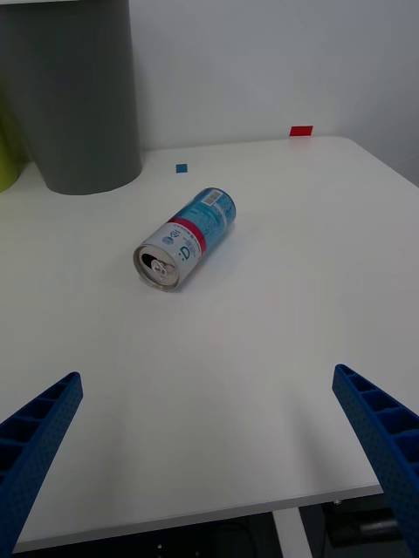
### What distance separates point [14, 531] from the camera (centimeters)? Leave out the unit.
8.8

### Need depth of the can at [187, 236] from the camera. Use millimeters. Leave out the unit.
328

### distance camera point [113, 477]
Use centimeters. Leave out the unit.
20.6

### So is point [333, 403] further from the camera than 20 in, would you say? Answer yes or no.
no

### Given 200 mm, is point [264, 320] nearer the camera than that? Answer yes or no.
no

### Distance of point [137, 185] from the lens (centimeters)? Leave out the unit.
53.3

